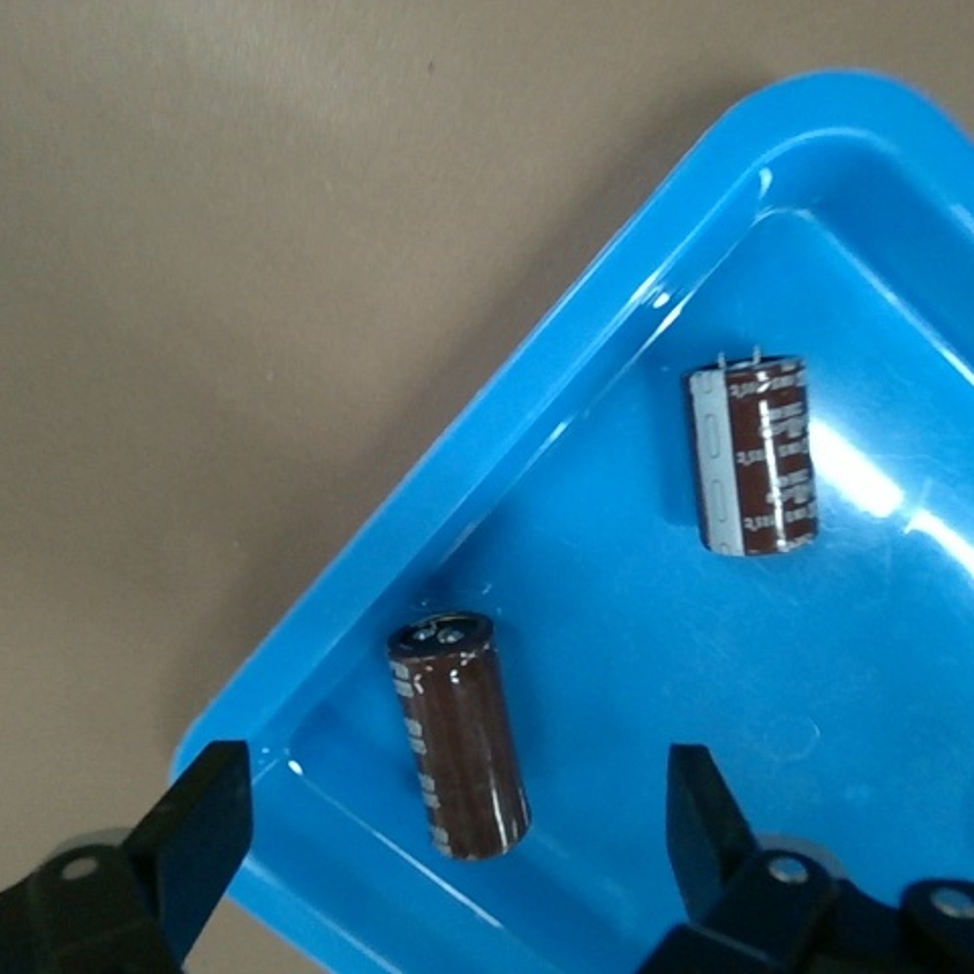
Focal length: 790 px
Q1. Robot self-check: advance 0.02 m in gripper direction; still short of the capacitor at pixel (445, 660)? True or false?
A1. True

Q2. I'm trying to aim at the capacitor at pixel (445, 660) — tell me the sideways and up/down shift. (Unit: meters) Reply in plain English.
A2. Needs 0.005 m to the left and 0.017 m up to point at the capacitor at pixel (445, 660).

